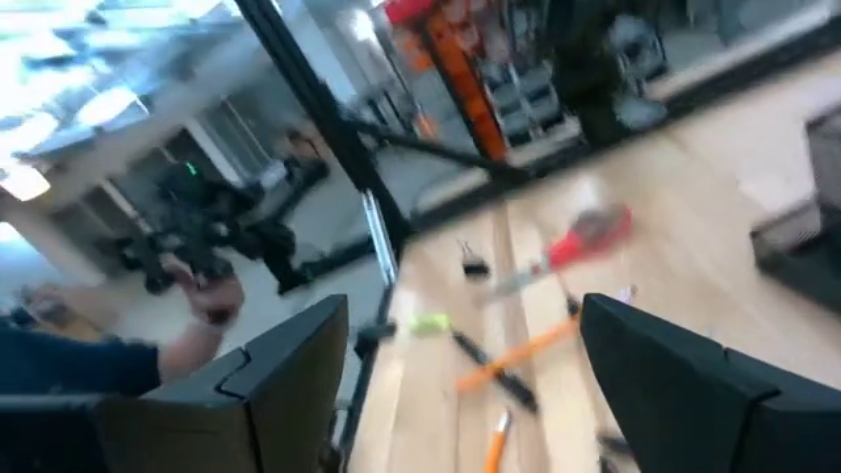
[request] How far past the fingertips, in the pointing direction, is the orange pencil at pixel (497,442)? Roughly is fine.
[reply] about 6 inches
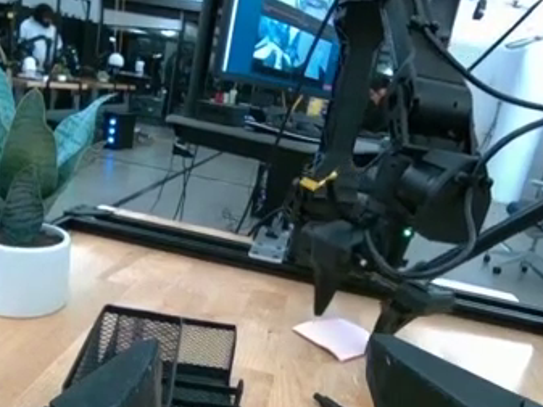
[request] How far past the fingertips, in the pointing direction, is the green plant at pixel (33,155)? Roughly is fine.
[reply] about 15 inches
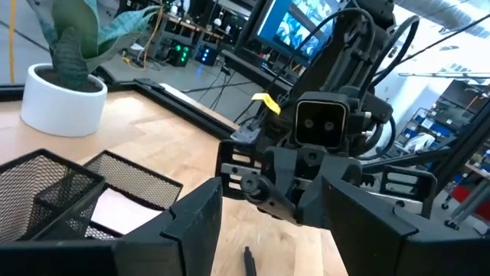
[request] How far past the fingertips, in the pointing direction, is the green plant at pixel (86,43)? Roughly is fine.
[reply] about 10 inches
